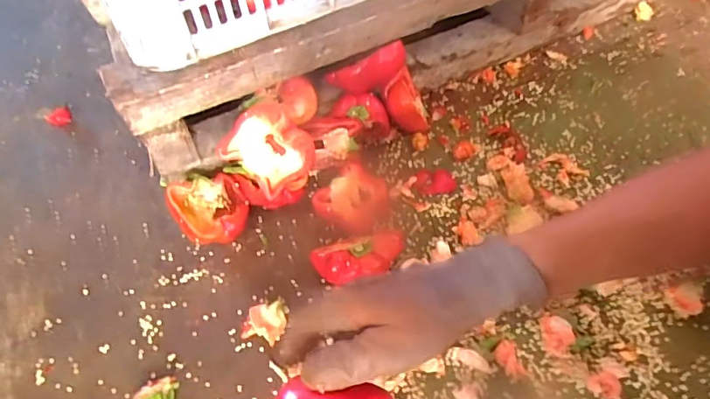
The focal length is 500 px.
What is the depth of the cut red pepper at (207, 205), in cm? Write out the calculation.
Opposite edges: (167, 207), (250, 207)
Actual size ≈ 9.5 cm
Size in the image = 250 - 167 = 83 px
Depth = focal length * actual size / size in the image = 500 * 9.5 / 83 = 57.2 cm
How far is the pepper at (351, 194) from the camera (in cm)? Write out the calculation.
Opposite edges: (329, 222), (381, 177)
Actual size ≈ 8.0 cm
Size in the image = sqrt((381 - 329)^2 + (222 - 177)^2) = 69 px
Depth = focal length * actual size / size in the image = 500 * 8.0 / 69 = 58.0 cm
